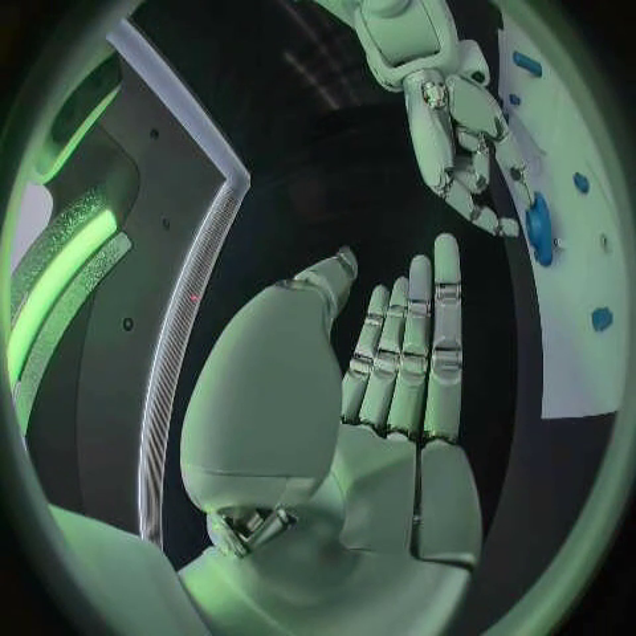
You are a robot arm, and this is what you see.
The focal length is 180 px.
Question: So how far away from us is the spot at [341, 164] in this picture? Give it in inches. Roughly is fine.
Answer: Roughly 36in from the viewpoint.

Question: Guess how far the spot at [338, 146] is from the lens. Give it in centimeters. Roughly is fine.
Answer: Maybe 97cm.

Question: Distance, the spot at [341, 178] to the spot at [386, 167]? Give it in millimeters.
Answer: roughly 250mm

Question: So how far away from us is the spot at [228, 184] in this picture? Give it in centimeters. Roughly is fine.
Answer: It's roughly 140cm from the lens.

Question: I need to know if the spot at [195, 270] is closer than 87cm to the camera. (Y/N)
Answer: N.

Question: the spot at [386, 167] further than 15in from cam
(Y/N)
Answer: Y.

